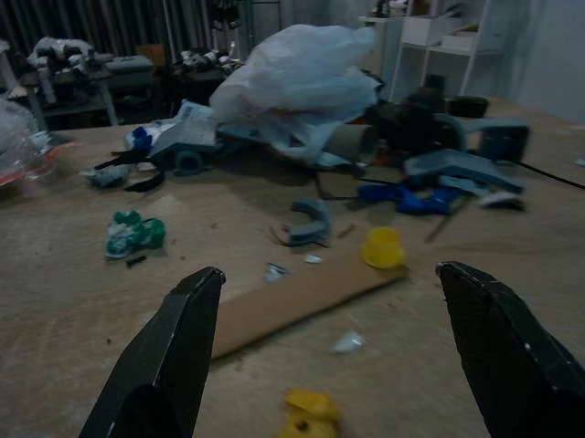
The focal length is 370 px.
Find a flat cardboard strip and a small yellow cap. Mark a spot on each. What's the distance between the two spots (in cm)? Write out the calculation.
Flat cardboard strip: at (302, 299), depth: about 24.3 cm
Small yellow cap: at (383, 247), depth: about 28.3 cm
Difference in the image plane: about 6.9 cm
Depth difference = 28.3 - 24.3 = 4.0 cm
Distance = sqrt(difference in the image plane^2 + depth difference^2) = sqrt(6.9^2 + 4.0^2) = 8.0 cm
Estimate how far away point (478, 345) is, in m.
0.086
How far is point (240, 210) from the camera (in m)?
0.356
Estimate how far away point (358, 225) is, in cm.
33.4
